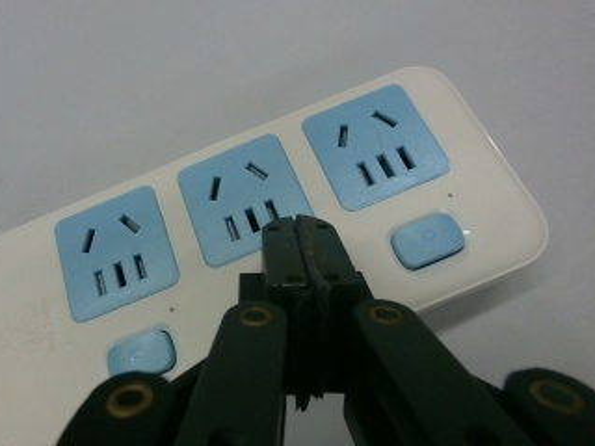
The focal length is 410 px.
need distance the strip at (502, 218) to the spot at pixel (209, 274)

~81mm

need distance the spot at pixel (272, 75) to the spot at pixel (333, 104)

~53mm

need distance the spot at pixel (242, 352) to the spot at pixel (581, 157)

~146mm

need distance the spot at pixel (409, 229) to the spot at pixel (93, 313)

~91mm

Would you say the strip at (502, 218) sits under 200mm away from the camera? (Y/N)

Y

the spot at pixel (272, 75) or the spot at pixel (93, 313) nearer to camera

The spot at pixel (93, 313)

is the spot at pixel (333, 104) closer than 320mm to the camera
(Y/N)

Y

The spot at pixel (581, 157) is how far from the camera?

~149mm

